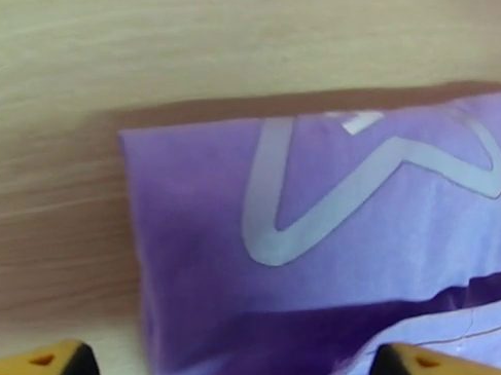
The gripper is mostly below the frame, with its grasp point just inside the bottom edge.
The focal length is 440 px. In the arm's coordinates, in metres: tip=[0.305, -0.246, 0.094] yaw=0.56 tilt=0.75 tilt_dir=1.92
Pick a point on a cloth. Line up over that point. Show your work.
Cloth: at (301, 241)
Spot straight below the gripper: (207, 333)
Error right in the image ~ 0.032 m
Error up in the image ~ 0.032 m
Image right, in the arm's axes = (cos(yaw), sin(yaw)) = (cos(0.56), sin(0.56)) = (0.847, 0.531)
Image up, in the arm's axes = (-sin(yaw), cos(yaw)) = (-0.531, 0.847)
Move = error right * image right + error up * image up = 0.032 * (0.847, 0.531) + 0.032 * (-0.531, 0.847) = (0.010, 0.044) m
Goal = tip + move = (0.305, -0.246) + (0.010, 0.044) = (0.315, -0.202) m
Length of the move = sqrt(0.010**2 + 0.044**2) = 0.045 m
Already lined up (within 0.02 m)? 0.045 >= 0.02, so no
